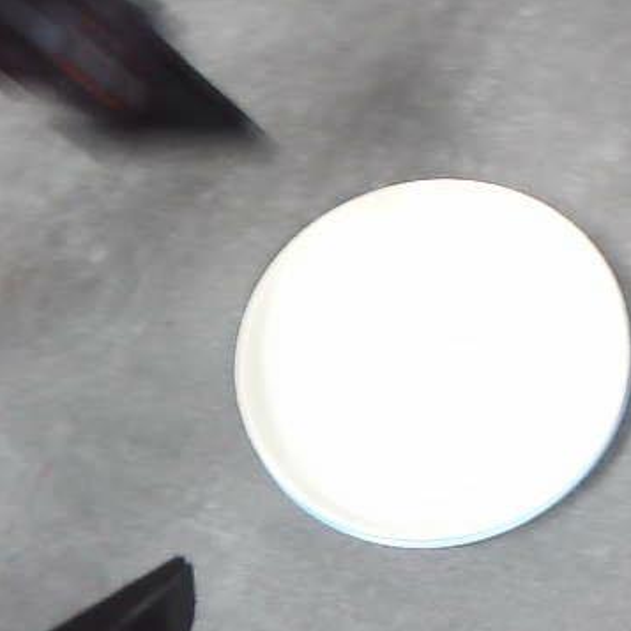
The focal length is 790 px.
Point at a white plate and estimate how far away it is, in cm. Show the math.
Location: (433, 338)
Endpoints: (235, 363), (628, 363)
Size in the image = 628 - 235 = 393 px
Real size: about 21.3 cm
Distance = focal length * real size / size in the image = 790 * 21.3 / 393 = 42.8 cm
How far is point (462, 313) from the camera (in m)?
0.45
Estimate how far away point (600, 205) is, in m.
0.48
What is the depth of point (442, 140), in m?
0.52
